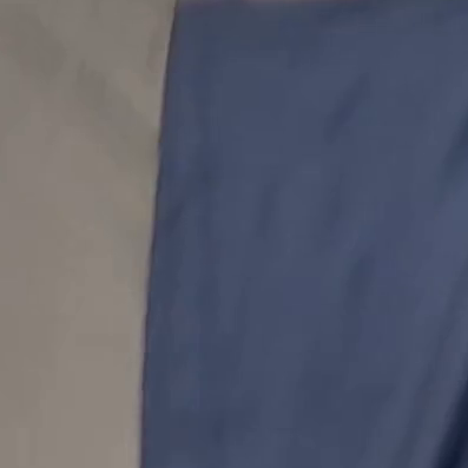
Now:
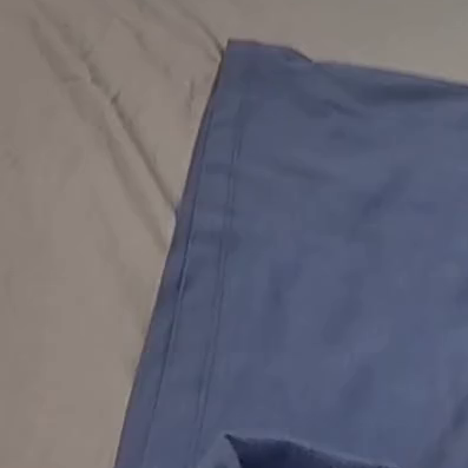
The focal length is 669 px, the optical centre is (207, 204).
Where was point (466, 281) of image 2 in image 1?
[445, 161]
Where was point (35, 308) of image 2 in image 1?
[43, 272]
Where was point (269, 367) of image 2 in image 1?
[271, 276]
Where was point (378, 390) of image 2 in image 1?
[380, 276]
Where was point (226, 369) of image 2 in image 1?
[231, 286]
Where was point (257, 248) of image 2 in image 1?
[239, 172]
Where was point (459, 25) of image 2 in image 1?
out of view
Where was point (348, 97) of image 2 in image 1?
[301, 19]
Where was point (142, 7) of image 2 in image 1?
out of view
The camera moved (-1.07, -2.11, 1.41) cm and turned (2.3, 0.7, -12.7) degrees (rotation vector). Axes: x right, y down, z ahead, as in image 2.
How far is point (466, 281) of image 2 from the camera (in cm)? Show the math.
Match in image 1: (445, 161)
Lens distortion: too large to triangulate
Estimated depth ≈ 32.4 cm
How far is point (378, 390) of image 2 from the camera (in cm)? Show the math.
Match in image 1: (380, 276)
Lens distortion: too large to triangulate
Estimated depth ≈ 27.5 cm
